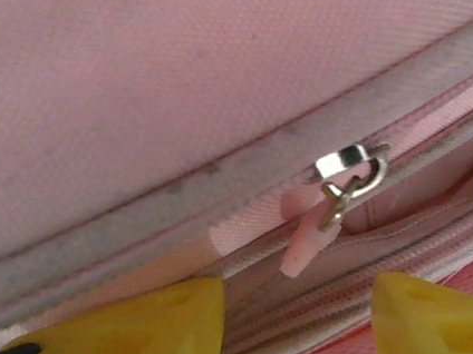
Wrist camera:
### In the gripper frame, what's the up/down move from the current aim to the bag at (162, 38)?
up by 6 cm

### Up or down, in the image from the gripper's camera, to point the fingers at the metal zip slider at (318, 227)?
up

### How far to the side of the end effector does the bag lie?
left by 2 cm

